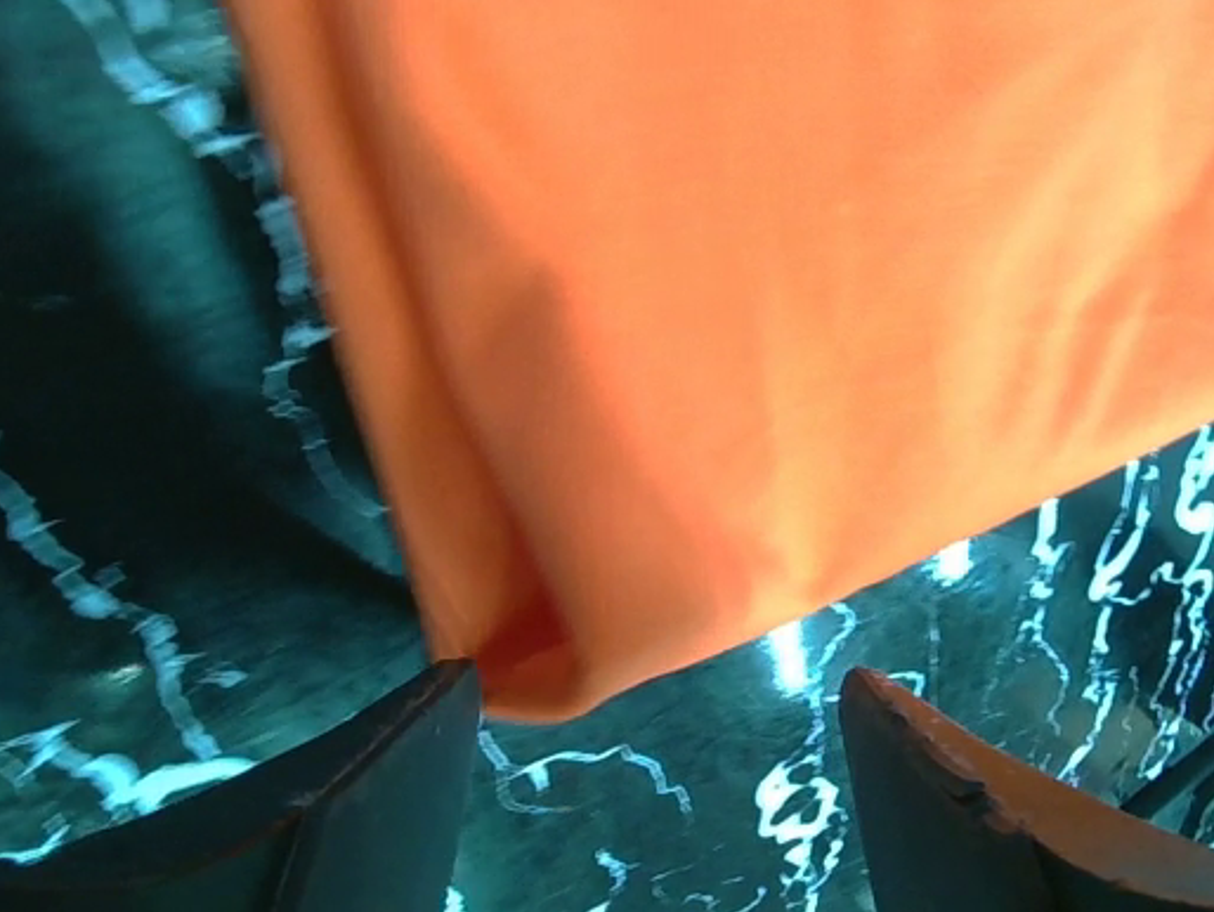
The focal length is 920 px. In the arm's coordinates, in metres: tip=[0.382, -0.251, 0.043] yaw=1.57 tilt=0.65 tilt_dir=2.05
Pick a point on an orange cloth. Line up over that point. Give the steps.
Orange cloth: at (738, 296)
Where the gripper would land: (630, 655)
Offset right in the image: about 0.023 m
Offset up in the image: about 0.055 m
Image right, in the arm's axes = (cos(yaw), sin(yaw)) = (cos(1.57), sin(1.57)) = (0.001, 1.000)
Image up, in the arm's axes = (-sin(yaw), cos(yaw)) = (-1.000, 0.001)
Move = offset right * image right + offset up * image up = 0.023 * (0.001, 1.000) + 0.055 * (-1.000, 0.001) = (-0.055, 0.023) m
Goal = tip + move = (0.382, -0.251) + (-0.055, 0.023) = (0.327, -0.228) m
Distance to move = sqrt((-0.055)^2 + 0.023^2) = 0.060 m
Already lined up (within 0.02 m)? 0.060 >= 0.02, so no
